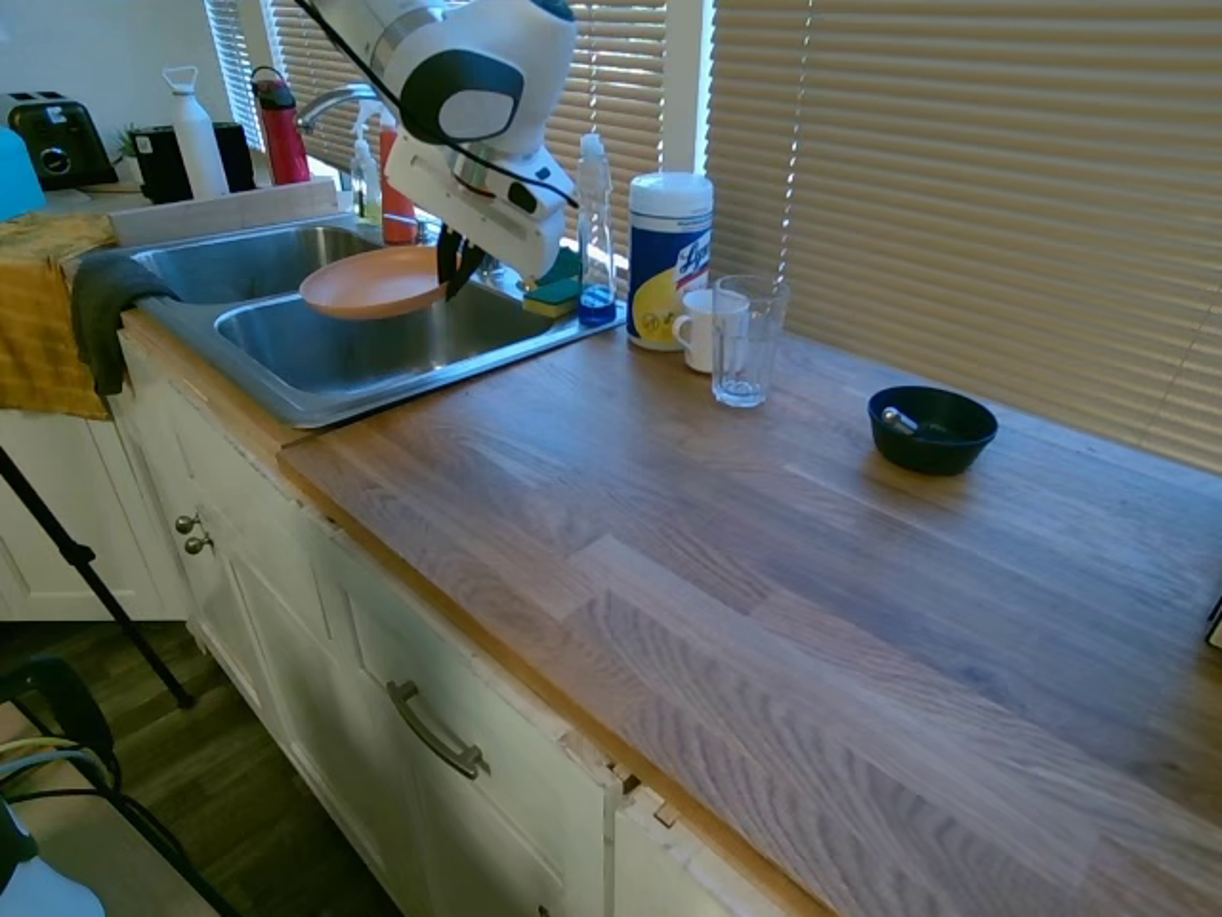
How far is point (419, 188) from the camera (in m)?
0.77
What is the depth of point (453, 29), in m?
0.56
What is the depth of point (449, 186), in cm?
75.0
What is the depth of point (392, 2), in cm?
57.2
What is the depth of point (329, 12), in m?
0.60
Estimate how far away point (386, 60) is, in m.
0.57
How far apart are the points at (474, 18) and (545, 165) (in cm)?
15.8
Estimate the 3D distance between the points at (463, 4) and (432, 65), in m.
0.06
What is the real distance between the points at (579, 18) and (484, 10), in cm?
8.4
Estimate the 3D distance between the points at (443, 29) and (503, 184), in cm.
15.5
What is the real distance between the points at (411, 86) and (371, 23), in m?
0.06
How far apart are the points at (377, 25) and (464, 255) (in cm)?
25.4
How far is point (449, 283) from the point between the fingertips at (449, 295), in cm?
2.6
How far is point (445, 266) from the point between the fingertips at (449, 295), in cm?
4.4
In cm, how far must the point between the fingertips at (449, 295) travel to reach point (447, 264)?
4.7
